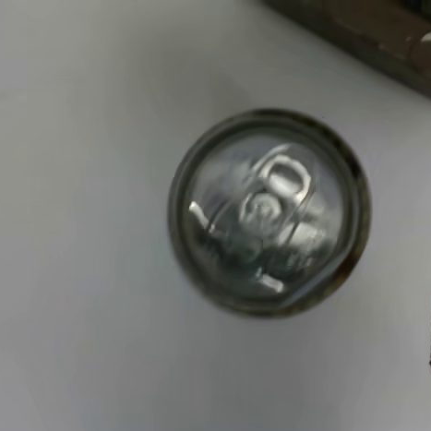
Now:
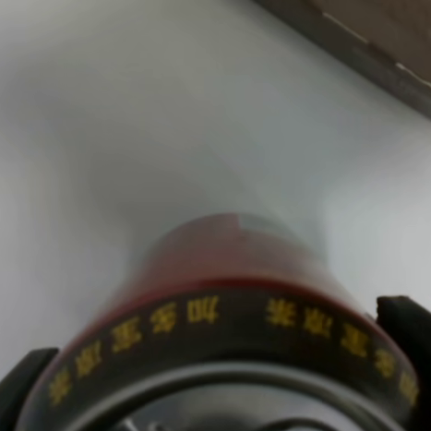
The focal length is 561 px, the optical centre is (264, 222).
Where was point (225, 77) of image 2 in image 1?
[291, 79]
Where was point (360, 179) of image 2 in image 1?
[379, 138]
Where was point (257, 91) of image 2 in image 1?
[311, 87]
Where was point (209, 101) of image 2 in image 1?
[281, 94]
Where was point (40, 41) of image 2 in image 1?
[183, 65]
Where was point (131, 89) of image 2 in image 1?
[235, 90]
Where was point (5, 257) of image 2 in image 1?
[160, 193]
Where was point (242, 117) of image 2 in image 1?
[301, 103]
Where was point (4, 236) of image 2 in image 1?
[160, 181]
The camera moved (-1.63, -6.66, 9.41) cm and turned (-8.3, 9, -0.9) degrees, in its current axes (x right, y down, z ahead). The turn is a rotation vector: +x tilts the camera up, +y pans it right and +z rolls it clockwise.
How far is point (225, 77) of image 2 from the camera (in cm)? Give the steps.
Match in image 1: (291, 79)
Lens distortion: small
Without the rotation = (291, 79) rotated by (8.3, -9, 0.9) degrees = (205, -13)
Shift in y = -13 - 77 = -90 px
Pixels from centre = -13 - 222 = -235 px
Depth = (focal length * move down - pixels from centre * move ahead) / shift = (561 * (-6.66) - (-235) * 9.41) / (-90) = (-3736.26 - (-2211.35)) / (-90) = -1524.91 / (-90) = 16.9 cm
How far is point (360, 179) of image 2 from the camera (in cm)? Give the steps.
Match in image 1: (379, 138)
Lens distortion: small
Without the rotation = (379, 138) rotated by (8.3, -9, 0.9) degrees = (293, 56)
Shift in y = 56 - 179 = -123 px
Pixels from centre = 56 - 222 = -166 px
Depth = (focal length * move down - pixels from centre * move ahead) / shift = (561 * (-6.66) - (-166) * 9.41) / (-123) = (-3736.26 - (-1562.06)) / (-123) = -2174.2 / (-123) = 17.7 cm
